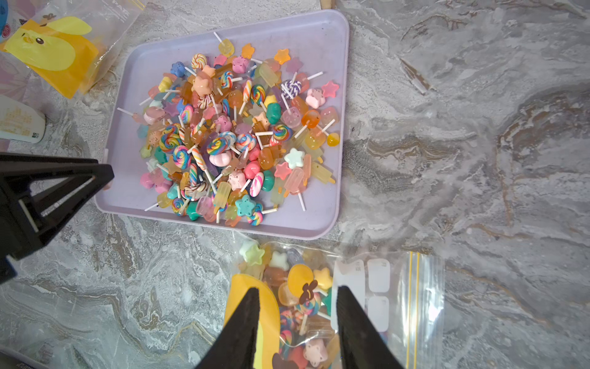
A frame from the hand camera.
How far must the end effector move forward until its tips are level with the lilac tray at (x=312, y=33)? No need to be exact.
About 0.27 m
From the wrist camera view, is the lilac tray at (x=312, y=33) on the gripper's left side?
No
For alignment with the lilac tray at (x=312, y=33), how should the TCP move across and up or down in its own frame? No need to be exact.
Right: 0.02 m / up: 0.13 m
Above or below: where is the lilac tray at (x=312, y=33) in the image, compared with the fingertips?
Above
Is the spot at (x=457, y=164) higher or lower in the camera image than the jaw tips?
Higher
